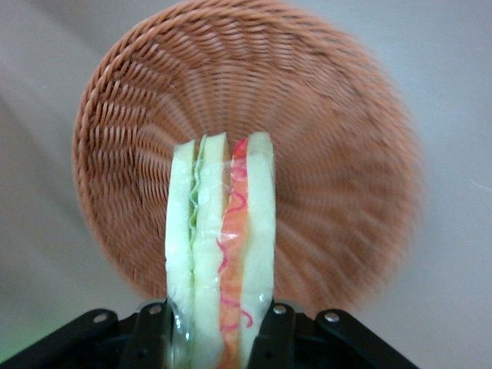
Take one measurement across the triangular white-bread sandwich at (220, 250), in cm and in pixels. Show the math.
True size ≈ 4.6 cm
Edge pixels: (165, 250), (274, 250)
Size in pixels = 274 − 165 = 109 px
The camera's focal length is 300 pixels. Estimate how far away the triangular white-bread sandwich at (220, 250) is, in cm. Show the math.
Distance from the camera = focal length × true size ÷ size in pixels = 300 × 4.6 ÷ 109 = 12.7 cm
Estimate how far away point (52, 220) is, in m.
0.371
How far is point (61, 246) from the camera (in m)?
0.381
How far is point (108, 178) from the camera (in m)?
0.296
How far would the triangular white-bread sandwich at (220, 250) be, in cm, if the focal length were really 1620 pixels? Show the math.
Distance from the camera = focal length × true size ÷ size in pixels = 1620 × 4.6 ÷ 109 = 68.4 cm
